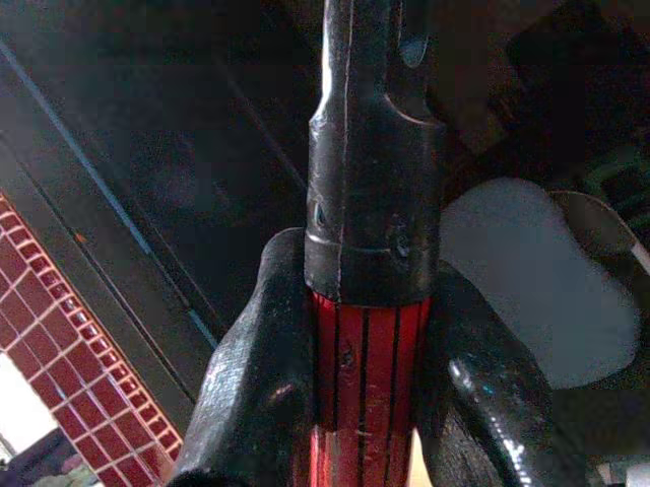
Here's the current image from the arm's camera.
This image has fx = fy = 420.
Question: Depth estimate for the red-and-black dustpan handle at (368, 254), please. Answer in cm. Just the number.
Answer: 6.2

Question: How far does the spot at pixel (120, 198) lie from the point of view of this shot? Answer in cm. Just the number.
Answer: 64.0

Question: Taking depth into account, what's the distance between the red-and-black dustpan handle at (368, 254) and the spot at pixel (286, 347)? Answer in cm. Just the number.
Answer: 1.8

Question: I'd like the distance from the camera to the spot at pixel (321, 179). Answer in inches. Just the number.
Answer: 2.5

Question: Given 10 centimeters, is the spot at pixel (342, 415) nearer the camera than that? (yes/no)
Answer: yes

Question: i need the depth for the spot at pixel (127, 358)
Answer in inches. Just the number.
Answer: 20.2

